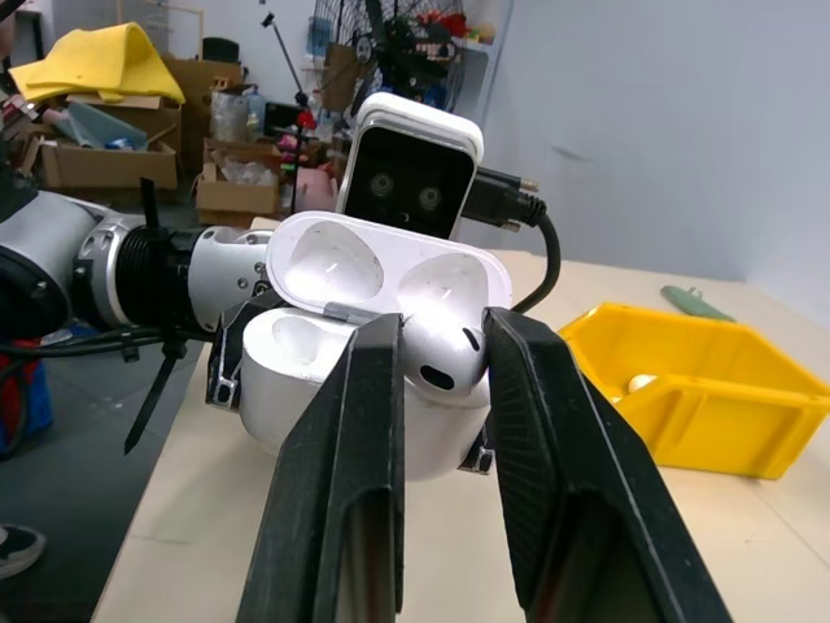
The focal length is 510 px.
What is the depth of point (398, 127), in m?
0.170
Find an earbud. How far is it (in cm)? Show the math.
Position in the image: (445, 357)
Opposite edges: (444, 318), (444, 395)
Apparent size = 395 - 318 = 77 px
True size: about 1.5 cm
Distance = focal length * true size / apparent size = 510 * 1.5 / 77 = 9.9 cm
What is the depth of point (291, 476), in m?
0.062
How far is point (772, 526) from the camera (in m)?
0.343
